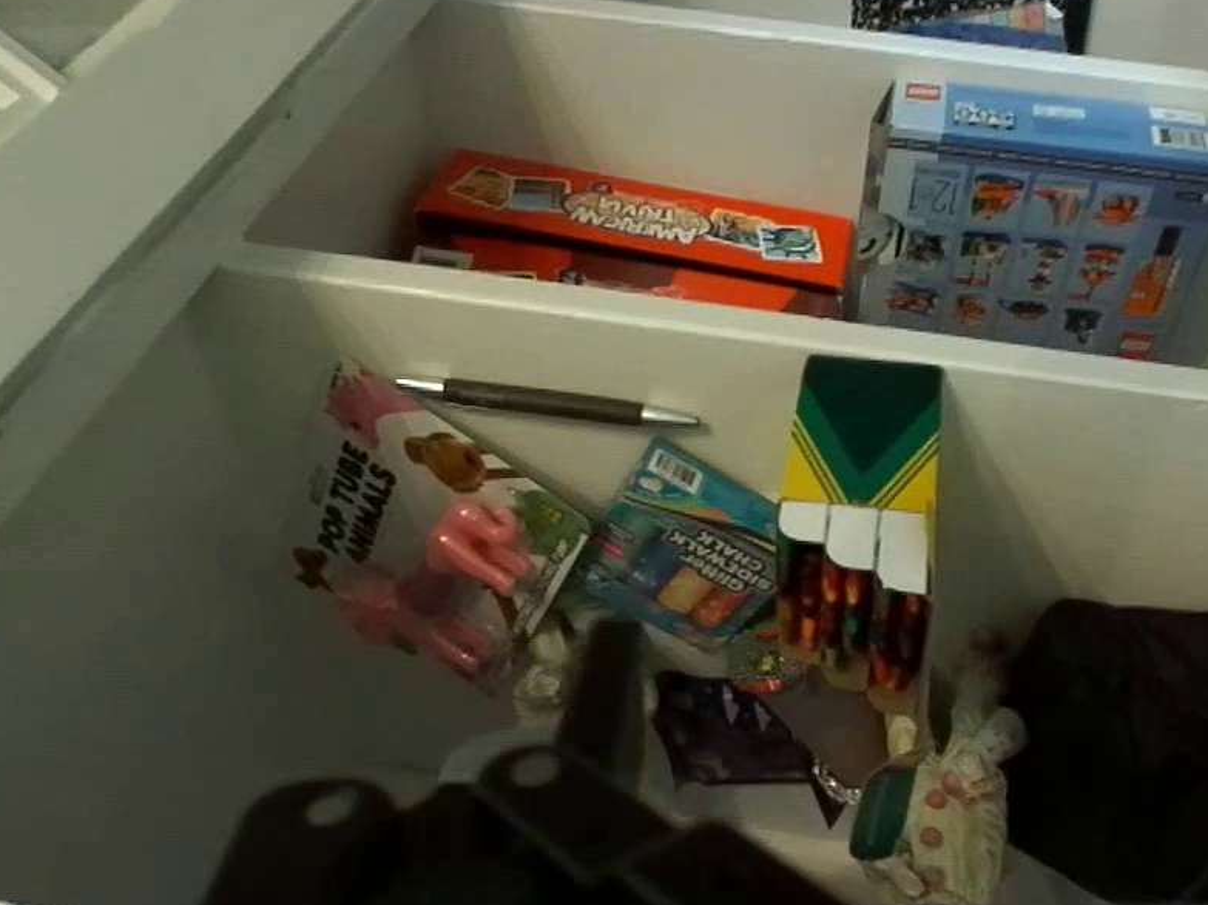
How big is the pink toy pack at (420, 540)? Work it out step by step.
Real span: about 13.4 cm
Edges: (312, 467), (538, 621)
Apparent span = sqrt((538 - 312)^2 + (621 - 467)^2) = 273 px
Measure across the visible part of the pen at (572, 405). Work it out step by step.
Real span: about 13.8 cm
Edges: (396, 384), (699, 421)
Apparent span = sqrt((699 - 396)^2 + (421 - 384)^2) = 305 px
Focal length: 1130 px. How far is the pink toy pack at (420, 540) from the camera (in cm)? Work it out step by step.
Distance = focal length * real span / apparent span = 1130 * 13.4 / 273 = 55.5 cm
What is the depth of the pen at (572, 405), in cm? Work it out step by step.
Distance = focal length * real span / apparent span = 1130 * 13.8 / 305 = 51.1 cm
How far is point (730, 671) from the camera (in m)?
0.559
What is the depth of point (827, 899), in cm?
9.0
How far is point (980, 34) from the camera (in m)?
0.865
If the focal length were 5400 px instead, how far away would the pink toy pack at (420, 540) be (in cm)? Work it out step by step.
Distance = focal length * real span / apparent span = 5400 * 13.4 / 273 = 265.1 cm
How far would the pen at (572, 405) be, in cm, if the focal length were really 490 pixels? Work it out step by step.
Distance = focal length * real span / apparent span = 490 * 13.8 / 305 = 22.2 cm
